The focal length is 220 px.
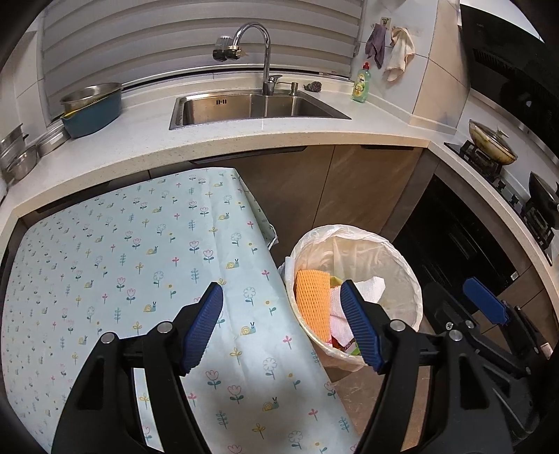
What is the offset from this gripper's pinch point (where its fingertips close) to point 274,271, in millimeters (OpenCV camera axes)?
(-8, 29, 172)

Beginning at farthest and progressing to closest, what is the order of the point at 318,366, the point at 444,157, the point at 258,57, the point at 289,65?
the point at 289,65 > the point at 258,57 > the point at 444,157 > the point at 318,366

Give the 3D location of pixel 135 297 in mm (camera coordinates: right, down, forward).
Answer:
(-206, 100, 244)

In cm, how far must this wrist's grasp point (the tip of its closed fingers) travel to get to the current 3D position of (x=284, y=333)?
14.4

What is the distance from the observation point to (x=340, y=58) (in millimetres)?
901

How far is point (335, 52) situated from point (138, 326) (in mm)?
1359

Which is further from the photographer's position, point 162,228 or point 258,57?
point 258,57

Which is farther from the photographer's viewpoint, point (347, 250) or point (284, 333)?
point (347, 250)

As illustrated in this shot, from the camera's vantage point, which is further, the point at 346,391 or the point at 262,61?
the point at 262,61

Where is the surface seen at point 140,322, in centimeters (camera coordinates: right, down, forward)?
(-18.5, 12.7, 22.1)

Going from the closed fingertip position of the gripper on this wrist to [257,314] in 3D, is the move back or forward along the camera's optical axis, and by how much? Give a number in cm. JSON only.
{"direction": "forward", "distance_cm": 12.3}

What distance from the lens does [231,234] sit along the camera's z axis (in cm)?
33.9

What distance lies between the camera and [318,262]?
41.8cm

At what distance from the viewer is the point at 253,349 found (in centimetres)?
22.3

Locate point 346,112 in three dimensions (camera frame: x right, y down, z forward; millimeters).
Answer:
(246, -427, 700)

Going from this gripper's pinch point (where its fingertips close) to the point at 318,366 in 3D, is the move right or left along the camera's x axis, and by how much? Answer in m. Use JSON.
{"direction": "right", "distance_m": 0.045}

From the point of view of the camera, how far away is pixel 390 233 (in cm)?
109.9

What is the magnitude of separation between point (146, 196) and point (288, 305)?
0.358 m

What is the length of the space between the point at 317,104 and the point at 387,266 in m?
0.679

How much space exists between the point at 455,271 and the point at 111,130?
1.468 metres

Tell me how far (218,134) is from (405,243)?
3.367 ft

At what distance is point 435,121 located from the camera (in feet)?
2.686

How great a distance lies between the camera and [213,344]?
0.221 metres

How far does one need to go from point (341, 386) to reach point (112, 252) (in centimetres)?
100.1

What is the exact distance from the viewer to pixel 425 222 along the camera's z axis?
0.853 m

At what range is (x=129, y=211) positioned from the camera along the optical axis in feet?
1.163

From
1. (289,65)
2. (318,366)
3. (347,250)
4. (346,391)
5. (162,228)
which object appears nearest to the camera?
(318,366)
